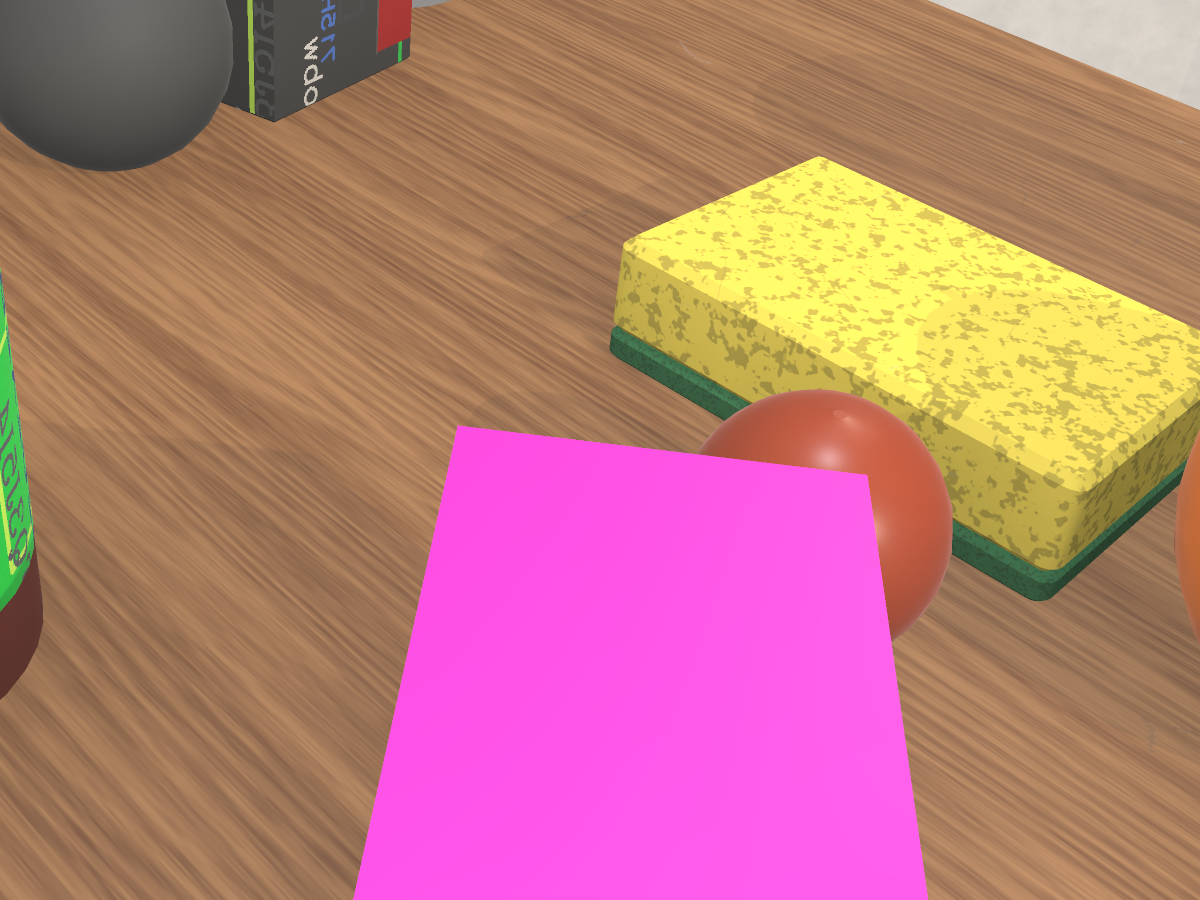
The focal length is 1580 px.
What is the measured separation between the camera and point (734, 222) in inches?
12.38

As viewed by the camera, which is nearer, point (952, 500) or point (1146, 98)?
point (952, 500)

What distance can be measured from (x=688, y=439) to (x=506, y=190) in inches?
4.05

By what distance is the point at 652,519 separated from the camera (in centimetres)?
17.1

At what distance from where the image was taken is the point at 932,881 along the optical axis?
0.219 metres

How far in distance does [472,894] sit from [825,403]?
124 millimetres

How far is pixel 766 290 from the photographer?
294 millimetres

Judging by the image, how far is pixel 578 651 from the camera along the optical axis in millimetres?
153

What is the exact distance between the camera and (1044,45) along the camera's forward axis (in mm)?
2791

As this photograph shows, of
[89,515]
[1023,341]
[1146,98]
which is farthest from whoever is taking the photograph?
[1146,98]

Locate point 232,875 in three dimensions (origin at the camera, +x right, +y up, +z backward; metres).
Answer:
(-0.048, -0.056, -0.207)

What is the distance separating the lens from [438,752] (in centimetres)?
14.1

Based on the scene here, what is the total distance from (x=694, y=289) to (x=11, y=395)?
12.9 centimetres

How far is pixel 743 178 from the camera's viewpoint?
1.288 feet

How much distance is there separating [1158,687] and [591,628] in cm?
13.8

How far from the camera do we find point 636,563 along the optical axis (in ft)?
0.541

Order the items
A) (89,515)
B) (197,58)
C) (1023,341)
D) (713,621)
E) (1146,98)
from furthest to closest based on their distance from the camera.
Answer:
(1146,98) > (197,58) > (1023,341) > (89,515) > (713,621)

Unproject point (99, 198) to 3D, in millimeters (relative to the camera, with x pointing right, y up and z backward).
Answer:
(-111, 56, -348)

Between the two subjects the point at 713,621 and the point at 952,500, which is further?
the point at 952,500

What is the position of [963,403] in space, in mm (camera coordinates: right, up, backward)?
(62, 8, -269)

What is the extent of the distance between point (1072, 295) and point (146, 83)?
0.193 metres

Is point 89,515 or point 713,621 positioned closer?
point 713,621

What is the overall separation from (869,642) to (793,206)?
0.179 meters
